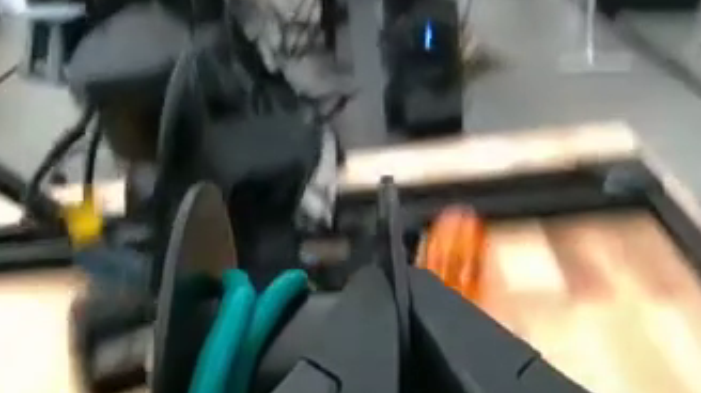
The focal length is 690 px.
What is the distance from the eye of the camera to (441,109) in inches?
109.72

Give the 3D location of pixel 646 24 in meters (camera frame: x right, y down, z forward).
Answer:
(1.607, -0.937, 3.807)

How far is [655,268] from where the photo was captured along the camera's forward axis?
1.827 ft

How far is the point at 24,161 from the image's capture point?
293.7 cm

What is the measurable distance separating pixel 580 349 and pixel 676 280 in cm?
11.4

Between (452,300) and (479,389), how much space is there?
0.024 meters

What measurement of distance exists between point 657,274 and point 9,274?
0.583 metres

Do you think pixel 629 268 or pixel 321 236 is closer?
pixel 629 268

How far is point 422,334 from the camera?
0.083 metres

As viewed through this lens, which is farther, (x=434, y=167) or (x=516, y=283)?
(x=434, y=167)

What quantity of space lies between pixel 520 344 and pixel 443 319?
10 mm

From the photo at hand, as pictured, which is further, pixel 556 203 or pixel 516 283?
pixel 556 203

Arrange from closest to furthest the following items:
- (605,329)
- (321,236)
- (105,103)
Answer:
(105,103) → (605,329) → (321,236)

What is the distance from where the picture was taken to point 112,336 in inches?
11.23

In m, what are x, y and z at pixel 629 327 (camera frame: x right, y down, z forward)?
(0.198, 0.093, 0.500)

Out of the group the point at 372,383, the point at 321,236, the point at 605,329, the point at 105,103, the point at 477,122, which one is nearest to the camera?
the point at 372,383

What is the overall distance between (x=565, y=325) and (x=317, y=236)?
0.226 meters

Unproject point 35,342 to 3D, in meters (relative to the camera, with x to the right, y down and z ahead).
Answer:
(-0.260, 0.121, 0.560)

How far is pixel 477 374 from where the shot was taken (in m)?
0.071

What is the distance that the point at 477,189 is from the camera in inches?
26.67

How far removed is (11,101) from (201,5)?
3.690 metres

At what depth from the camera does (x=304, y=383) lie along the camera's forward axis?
0.068 metres

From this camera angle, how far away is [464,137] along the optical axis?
2.782 meters
